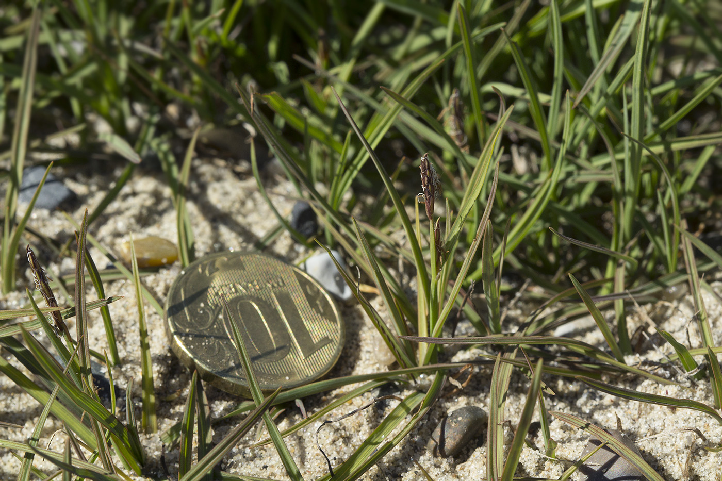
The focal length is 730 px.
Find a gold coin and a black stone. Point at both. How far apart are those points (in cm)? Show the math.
Gold coin: at (261, 317), depth: about 9.0 cm
Black stone: at (457, 431), depth: about 8.1 cm
Gap across the image: about 2.6 cm
Depth gap = 9.0 - 8.1 = 0.9 cm
Straight-line distance = sqrt(gap across the image^2 + depth gap^2) = sqrt(2.6^2 + 0.9^2) = 2.8 cm
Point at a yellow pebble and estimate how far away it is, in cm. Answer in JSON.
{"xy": [151, 251], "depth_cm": 9.8}
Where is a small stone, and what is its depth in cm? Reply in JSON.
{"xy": [609, 461], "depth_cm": 7.7}
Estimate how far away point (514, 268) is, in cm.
10.2
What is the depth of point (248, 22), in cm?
13.0
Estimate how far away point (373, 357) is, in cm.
9.1
